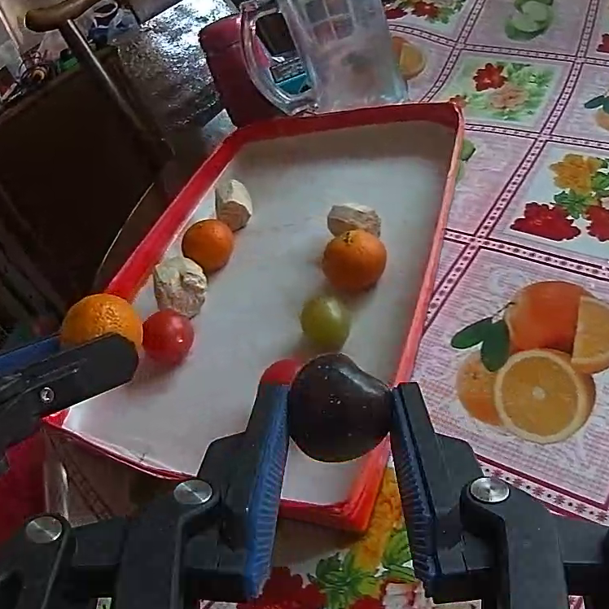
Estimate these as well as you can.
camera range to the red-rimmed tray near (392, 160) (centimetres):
37.1
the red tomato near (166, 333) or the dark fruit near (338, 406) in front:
dark fruit
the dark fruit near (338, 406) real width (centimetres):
2.6
